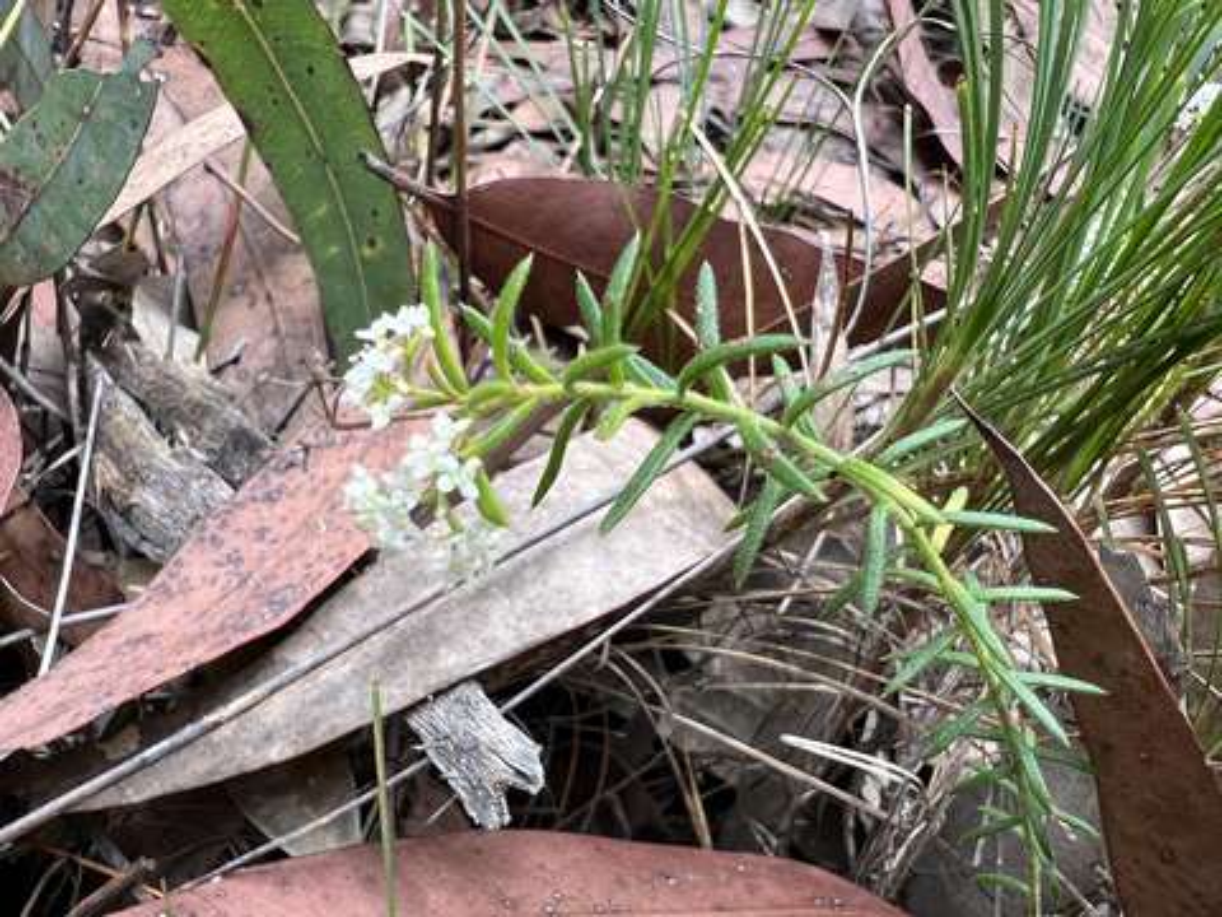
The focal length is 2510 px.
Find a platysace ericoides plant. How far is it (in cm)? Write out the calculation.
Location: (693, 403)
Endpoints: (372, 327), (1085, 689)
Apparent size = √((1085 − 372)² + (689 − 327)²) = 800 px
Physical size ≈ 11.3 cm
Depth = focal length × physical size / apparent size = 2510 × 11.3 / 800 = 35.5 cm
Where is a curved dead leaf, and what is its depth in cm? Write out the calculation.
Location: (609, 235)
Endpoints: (431, 210), (930, 301)
Apparent size = √((930 − 431)² + (301 − 210)²) = 507 px
Physical size ≈ 9.5 cm
Depth = focal length × physical size / apparent size = 2510 × 9.5 / 507 = 47.0 cm
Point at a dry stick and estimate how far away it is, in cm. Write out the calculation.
Location: (505, 706)
Endpoints: (184, 885), (739, 538)
Apparent size = √((739 − 184)² + (885 − 538)²) = 655 px
Physical size ≈ 10.8 cm
Depth = focal length × physical size / apparent size = 2510 × 10.8 / 655 = 41.4 cm
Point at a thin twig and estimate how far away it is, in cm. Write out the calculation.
Location: (72, 531)
Endpoints: (42, 676), (103, 375)
Apparent size = √((103 − 42)² + (676 − 375)²) = 307 px
Physical size ≈ 5.1 cm
Depth = focal length × physical size / apparent size = 2510 × 5.1 / 307 = 41.7 cm
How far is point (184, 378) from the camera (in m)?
0.464
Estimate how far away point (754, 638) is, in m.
0.448
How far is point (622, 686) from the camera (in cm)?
44.7
